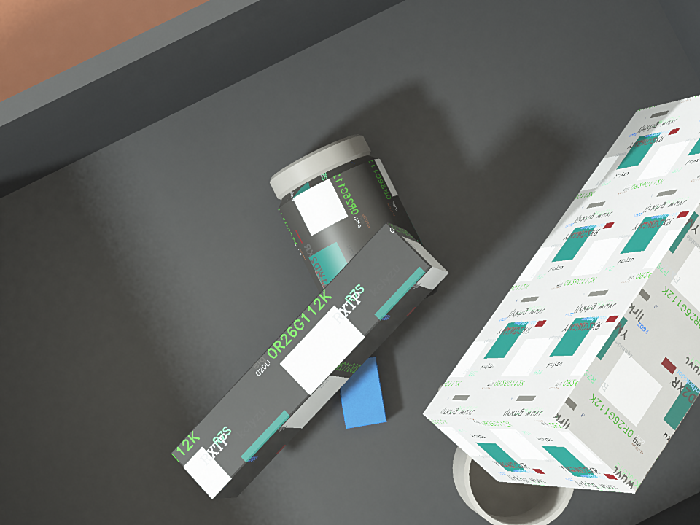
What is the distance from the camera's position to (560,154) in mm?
1236

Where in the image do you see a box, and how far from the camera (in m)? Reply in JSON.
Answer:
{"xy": [309, 362], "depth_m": 1.121}

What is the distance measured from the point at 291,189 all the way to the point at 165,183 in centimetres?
10.2

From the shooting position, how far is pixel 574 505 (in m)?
1.221

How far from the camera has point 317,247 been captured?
3.826 ft

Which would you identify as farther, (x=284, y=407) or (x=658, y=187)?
(x=284, y=407)

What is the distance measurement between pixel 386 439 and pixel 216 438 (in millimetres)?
136

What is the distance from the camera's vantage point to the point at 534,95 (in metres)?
1.238

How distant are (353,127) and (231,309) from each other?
0.472 feet

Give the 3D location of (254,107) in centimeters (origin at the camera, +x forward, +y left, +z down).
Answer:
(123.3, 6.3, -10.2)

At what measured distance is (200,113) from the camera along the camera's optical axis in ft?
4.042

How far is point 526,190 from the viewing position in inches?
48.58

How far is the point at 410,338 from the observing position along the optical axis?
4.021 feet

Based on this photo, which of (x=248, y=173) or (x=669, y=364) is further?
(x=248, y=173)

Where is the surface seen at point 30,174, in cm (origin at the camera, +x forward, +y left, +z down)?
(119.5, 20.4, -5.6)

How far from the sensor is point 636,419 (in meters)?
0.950
